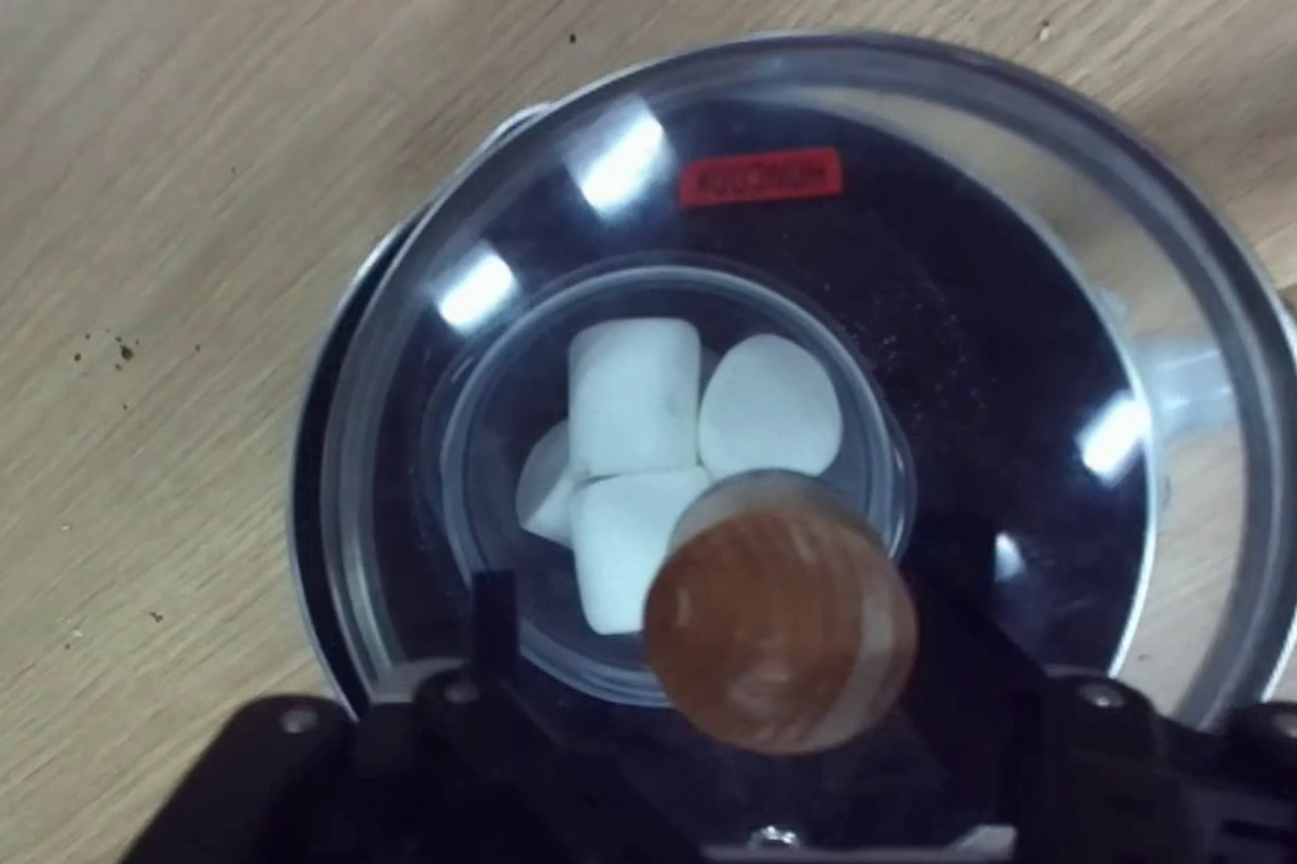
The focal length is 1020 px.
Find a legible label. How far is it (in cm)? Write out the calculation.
Location: (789, 175)
Edge pixels: (681, 184), (840, 171)
Size in pixels = √((840 - 681)² + (184 - 171)²) = 160 px
Real size ≈ 2.7 cm
Distance from the camera = focal length × real size / size in pixels = 1020 × 2.7 / 160 = 17.2 cm
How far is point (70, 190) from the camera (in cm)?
28.1
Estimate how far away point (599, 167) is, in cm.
18.6
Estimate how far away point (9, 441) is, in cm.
30.2
